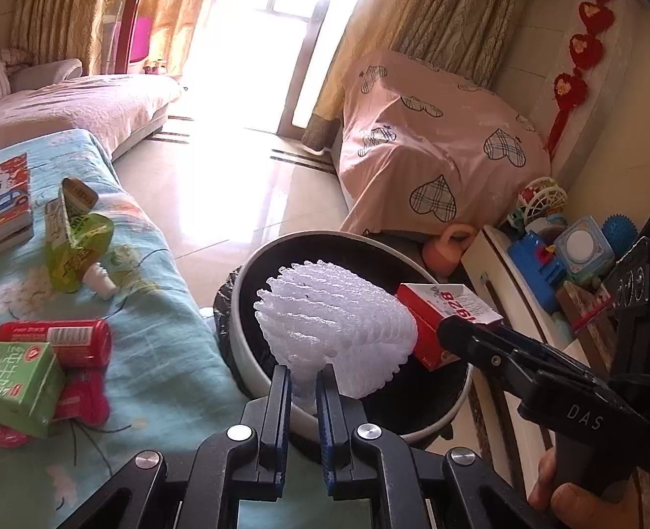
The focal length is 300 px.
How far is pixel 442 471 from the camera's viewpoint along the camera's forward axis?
61 mm

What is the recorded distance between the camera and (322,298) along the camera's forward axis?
5.19 inches

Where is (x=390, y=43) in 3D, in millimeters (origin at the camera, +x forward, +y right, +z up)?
(1479, 423, 1376)

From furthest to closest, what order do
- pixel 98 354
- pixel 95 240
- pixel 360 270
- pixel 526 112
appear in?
pixel 526 112, pixel 360 270, pixel 95 240, pixel 98 354

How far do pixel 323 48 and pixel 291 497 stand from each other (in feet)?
7.179

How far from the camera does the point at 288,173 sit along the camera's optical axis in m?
1.609

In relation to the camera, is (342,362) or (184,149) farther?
(184,149)

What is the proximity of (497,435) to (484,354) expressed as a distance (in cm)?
93.3

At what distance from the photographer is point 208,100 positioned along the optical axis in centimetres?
240.2

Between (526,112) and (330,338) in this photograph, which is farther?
(526,112)

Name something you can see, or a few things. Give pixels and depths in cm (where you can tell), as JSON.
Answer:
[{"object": "table", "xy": [170, 353], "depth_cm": 17.0}, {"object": "green carton", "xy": [10, 388]}, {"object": "round trash bin", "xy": [249, 348], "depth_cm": 17.4}, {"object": "white foam fruit net", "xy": [332, 326]}, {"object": "green pouch", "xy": [76, 245], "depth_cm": 18.0}, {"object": "red can", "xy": [61, 340], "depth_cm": 12.6}]

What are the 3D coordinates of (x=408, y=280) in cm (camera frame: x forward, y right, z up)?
(30.1, 8.5, -1.5)

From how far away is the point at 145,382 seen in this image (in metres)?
0.153

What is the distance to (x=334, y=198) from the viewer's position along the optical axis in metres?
1.542

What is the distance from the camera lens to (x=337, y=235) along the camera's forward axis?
298 mm

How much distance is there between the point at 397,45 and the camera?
1.484 metres

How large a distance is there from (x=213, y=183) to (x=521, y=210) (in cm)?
134.8

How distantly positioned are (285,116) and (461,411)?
2.035 m
